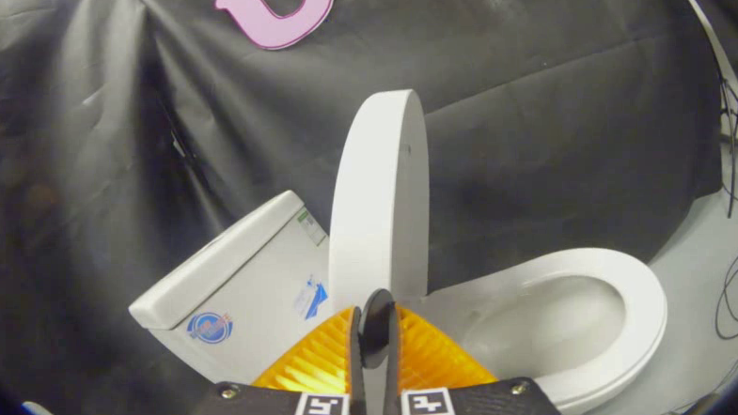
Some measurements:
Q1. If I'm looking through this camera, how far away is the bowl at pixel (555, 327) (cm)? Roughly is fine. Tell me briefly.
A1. About 40 centimetres.

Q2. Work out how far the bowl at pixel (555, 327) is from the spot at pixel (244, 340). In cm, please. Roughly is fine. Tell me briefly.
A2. Roughly 45 centimetres.

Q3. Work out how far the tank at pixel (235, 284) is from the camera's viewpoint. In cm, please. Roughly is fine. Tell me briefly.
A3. It's about 34 centimetres away.

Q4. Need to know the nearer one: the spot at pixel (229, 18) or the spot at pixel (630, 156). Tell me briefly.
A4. Pretty sure it's the spot at pixel (630, 156).

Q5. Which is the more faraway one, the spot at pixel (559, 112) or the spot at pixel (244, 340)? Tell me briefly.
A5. The spot at pixel (559, 112) is farther.

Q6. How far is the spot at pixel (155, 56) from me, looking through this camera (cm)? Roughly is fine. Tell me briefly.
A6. Maybe 66 centimetres.

